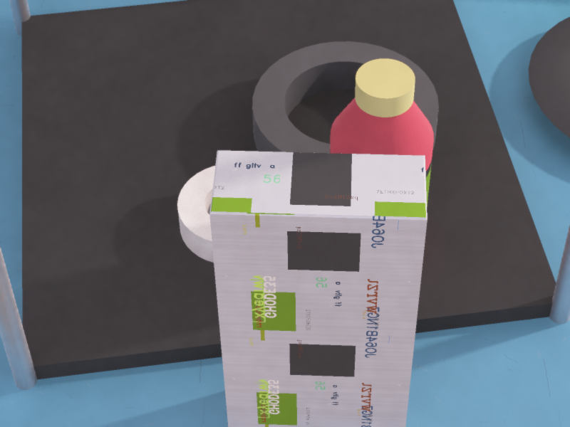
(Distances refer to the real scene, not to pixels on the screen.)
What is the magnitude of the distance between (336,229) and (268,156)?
0.151 feet

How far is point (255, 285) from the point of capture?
0.561 metres

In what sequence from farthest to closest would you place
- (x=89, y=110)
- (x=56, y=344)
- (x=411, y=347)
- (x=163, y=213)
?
(x=89, y=110) → (x=163, y=213) → (x=56, y=344) → (x=411, y=347)

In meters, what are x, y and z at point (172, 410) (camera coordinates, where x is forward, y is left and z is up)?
(0.679, 0.061, -0.106)

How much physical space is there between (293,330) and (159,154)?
0.239 meters

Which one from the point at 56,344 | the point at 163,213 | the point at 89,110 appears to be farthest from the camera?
the point at 89,110

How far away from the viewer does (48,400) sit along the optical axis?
684mm

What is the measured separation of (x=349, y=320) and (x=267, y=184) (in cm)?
8.2

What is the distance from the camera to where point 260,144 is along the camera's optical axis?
30.67 inches

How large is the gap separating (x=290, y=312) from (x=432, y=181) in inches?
8.88

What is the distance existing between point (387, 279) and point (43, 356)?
0.747 ft

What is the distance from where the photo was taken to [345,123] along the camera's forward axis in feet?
2.157

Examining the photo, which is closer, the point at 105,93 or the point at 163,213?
the point at 163,213

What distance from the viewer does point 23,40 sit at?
2.838 ft

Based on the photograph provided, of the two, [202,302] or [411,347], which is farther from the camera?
[202,302]

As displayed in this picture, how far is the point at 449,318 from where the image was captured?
0.705 meters

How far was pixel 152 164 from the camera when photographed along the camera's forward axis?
0.785 m

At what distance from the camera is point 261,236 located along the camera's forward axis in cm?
53.6

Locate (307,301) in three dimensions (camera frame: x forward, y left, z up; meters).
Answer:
(0.568, -0.010, -0.039)

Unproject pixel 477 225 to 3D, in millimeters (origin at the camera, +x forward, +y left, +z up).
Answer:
(747, -114, -7)

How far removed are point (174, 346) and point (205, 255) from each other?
63mm

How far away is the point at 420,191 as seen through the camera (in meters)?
0.533
